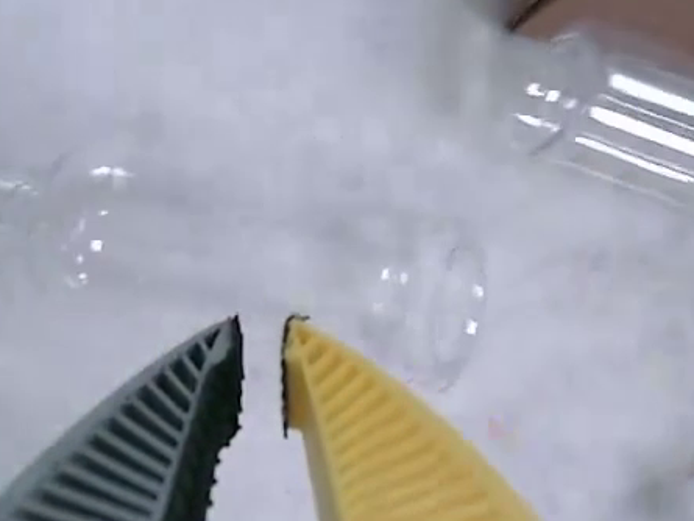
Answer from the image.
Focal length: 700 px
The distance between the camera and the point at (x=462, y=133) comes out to 19 cm.
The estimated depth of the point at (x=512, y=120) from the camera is 19 cm.
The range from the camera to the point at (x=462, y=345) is 19 cm.
